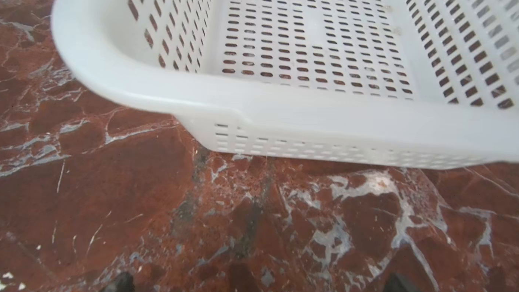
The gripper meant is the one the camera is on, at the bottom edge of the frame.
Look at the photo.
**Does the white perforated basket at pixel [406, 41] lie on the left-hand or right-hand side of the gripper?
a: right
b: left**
a: right

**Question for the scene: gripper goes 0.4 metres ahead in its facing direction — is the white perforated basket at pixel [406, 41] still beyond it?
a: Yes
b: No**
b: No

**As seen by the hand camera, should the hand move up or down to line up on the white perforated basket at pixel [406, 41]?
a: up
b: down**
a: up

